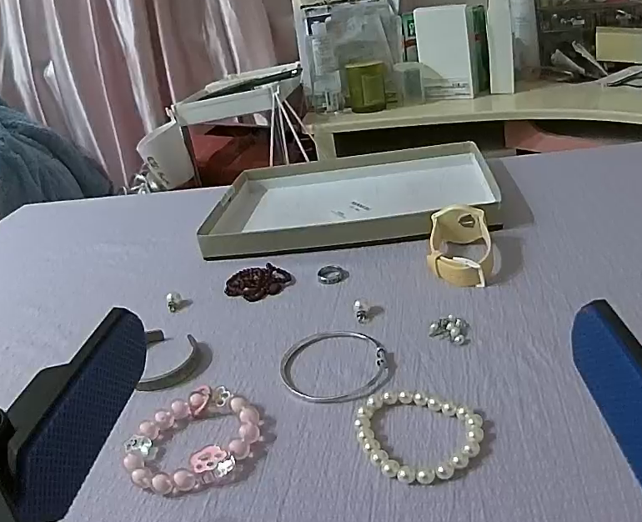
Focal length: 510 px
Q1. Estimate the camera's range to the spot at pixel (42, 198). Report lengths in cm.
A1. approximately 115.9 cm

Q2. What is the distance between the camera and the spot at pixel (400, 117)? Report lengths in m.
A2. approximately 0.905 m

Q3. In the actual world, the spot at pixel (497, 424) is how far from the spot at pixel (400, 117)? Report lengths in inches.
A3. approximately 28.8 in

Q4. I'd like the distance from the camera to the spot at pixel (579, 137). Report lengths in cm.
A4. approximately 81.7 cm

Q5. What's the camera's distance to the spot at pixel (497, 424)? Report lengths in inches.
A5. approximately 10.5 in

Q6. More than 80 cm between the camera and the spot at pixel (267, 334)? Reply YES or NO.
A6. NO

